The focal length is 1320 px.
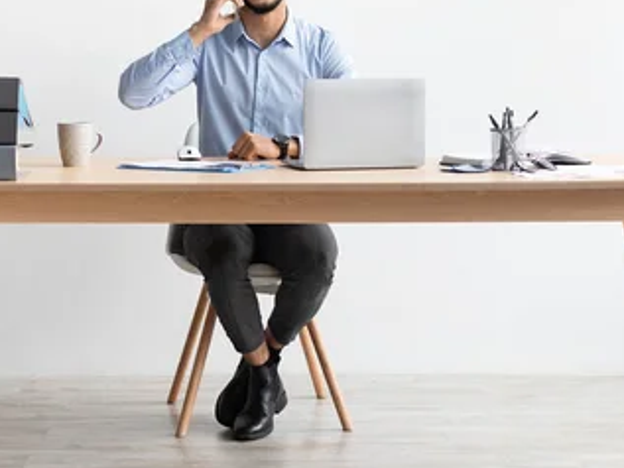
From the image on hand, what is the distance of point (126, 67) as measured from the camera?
11.7ft

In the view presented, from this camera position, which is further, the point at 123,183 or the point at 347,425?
the point at 347,425

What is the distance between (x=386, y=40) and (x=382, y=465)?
140 centimetres

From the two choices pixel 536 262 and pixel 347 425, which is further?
pixel 536 262

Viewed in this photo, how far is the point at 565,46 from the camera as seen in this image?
3.83 meters

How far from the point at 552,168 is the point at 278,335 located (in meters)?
0.82

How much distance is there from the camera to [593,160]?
2973 mm

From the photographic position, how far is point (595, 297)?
392 cm

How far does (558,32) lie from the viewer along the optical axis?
3828 mm

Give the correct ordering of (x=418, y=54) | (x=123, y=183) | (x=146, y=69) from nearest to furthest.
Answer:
1. (x=123, y=183)
2. (x=146, y=69)
3. (x=418, y=54)

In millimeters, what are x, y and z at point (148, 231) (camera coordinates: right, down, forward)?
(-480, -8, 3864)

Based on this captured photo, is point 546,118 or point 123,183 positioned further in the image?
point 546,118

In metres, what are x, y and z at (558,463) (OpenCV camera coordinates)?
(0.53, 0.50, 2.92)

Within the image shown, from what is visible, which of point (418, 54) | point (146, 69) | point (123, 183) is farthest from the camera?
point (418, 54)

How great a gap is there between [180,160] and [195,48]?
0.39 meters

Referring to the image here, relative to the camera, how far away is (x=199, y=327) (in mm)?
3446

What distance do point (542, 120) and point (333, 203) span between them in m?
1.56

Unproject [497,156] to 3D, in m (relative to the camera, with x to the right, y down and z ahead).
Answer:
(0.37, -0.15, 2.63)

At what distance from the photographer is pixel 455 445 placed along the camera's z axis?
3071 mm

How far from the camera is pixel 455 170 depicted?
8.54ft

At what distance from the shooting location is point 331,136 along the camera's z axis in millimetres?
2602

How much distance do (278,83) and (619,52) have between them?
1116 mm

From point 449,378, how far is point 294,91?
1.04m
